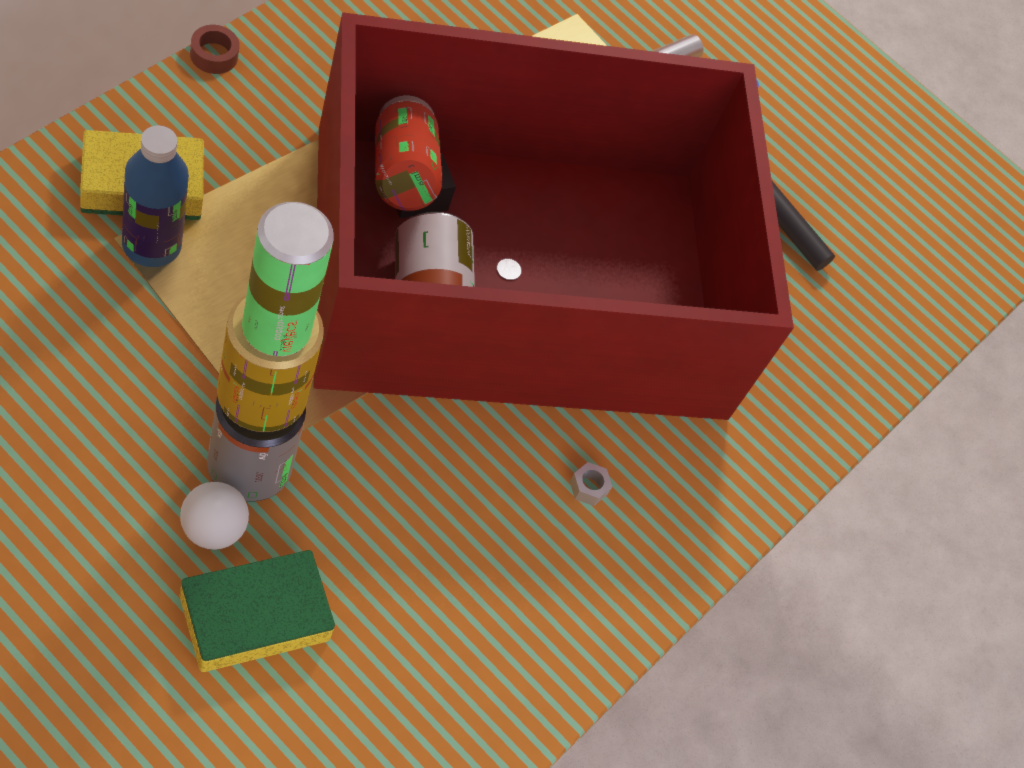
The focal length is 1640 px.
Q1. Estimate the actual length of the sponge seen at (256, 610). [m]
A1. About 0.11 m

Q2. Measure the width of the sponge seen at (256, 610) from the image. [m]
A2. About 0.08 m

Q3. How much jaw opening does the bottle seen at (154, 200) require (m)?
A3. About 0.05 m

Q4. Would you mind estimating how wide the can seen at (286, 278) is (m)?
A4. About 0.05 m

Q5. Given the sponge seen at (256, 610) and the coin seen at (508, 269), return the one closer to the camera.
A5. The sponge

